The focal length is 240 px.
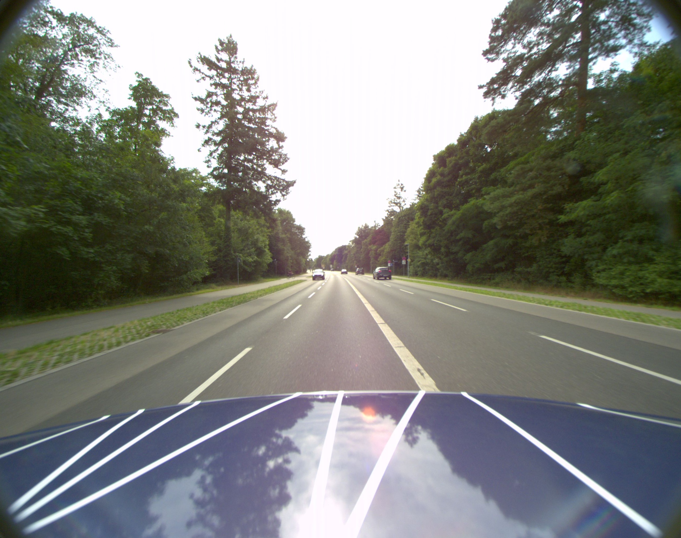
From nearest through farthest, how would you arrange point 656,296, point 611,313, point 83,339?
point 83,339
point 611,313
point 656,296

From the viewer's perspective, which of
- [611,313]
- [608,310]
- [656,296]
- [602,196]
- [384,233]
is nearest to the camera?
[611,313]

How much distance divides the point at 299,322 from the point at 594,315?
905 centimetres

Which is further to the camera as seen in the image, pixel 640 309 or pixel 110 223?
pixel 110 223

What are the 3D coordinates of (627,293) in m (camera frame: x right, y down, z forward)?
(12.18, 0.95, 10.20)

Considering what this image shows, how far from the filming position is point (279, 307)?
11.4 meters

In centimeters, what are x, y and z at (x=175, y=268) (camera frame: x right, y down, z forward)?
(-1207, -20, 1733)

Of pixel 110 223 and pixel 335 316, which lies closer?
pixel 335 316

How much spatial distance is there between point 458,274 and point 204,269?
27406mm

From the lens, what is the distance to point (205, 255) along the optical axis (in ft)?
65.3

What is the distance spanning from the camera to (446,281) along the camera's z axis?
25376 millimetres

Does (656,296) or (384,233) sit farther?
(384,233)

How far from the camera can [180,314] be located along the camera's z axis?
9931 millimetres

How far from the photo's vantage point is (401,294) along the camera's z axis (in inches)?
576

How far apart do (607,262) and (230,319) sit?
1690 cm

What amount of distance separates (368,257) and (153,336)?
74.6 meters

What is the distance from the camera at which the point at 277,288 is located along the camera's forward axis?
74.8 feet

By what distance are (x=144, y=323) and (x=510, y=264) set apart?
23.8 m

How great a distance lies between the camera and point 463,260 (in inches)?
945

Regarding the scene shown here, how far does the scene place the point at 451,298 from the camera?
1215 cm

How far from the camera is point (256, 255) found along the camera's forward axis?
3272cm

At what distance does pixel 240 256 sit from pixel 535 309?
2827 centimetres

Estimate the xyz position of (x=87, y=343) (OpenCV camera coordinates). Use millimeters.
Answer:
(-6401, 1816, 6022)
